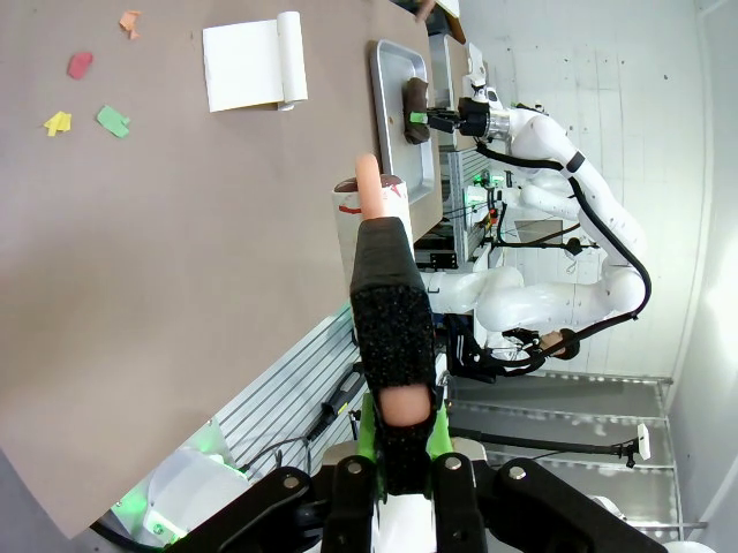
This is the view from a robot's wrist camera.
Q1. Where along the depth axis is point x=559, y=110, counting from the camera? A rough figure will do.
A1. 3.2 meters.

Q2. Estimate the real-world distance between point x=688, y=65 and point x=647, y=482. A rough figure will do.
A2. 3.5 meters.

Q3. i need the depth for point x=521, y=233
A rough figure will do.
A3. 2.9 meters.

